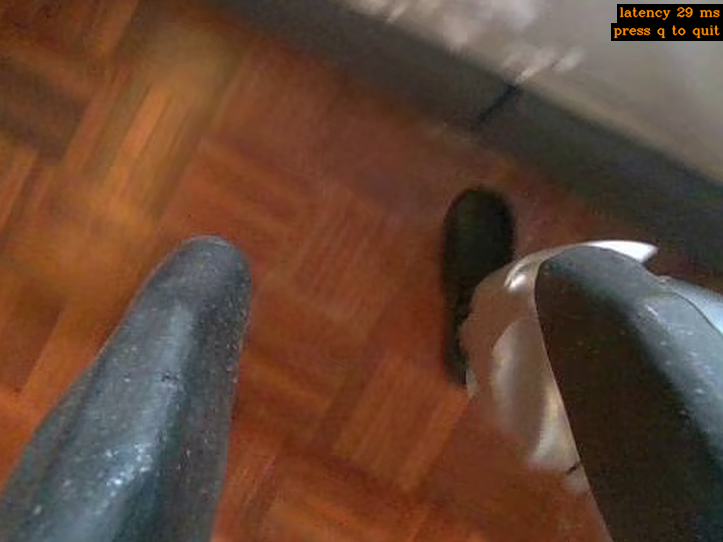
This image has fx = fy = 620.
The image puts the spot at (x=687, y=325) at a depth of 72 mm.
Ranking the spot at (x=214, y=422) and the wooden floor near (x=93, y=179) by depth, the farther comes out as the wooden floor near (x=93, y=179).
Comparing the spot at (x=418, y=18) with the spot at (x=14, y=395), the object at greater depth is the spot at (x=14, y=395).
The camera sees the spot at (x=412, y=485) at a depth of 720 mm.
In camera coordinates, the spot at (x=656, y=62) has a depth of 281 mm.
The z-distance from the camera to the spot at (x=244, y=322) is 97 mm.
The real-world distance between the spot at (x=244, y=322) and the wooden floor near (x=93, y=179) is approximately 679 mm.
